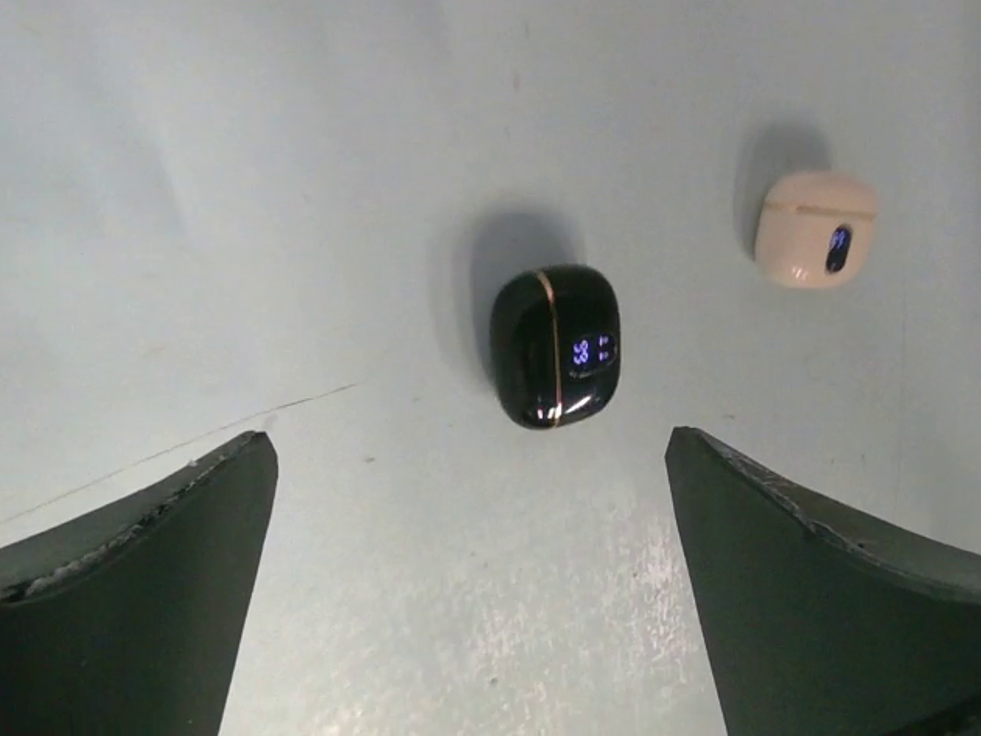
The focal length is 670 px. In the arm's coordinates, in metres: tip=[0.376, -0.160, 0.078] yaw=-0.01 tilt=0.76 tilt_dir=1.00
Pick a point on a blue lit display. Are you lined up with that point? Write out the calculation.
Blue lit display: pixel (591, 352)
Spot straight below the gripper: (375, 374)
Error right in the image ≈ 0.061 m
Error up in the image ≈ 0.007 m
Image right, in the arm's axes = (cos(yaw), sin(yaw)) = (cos(-0.01), sin(-0.01)) = (1.000, -0.010)
Image up, in the arm's axes = (-sin(yaw), cos(yaw)) = (0.010, 1.000)
Move = error right × image right + error up × image up = 0.061 × (1.000, -0.010) + 0.007 × (0.010, 1.000) = (0.061, 0.006) m
Target = tip + move = (0.376, -0.160) + (0.061, 0.006) = (0.437, -0.154) m
Length of the move = √(0.061² + 0.006²) = 0.061 m
Lined up (within 0.02 m)? 0.061 ≥ 0.02, so no
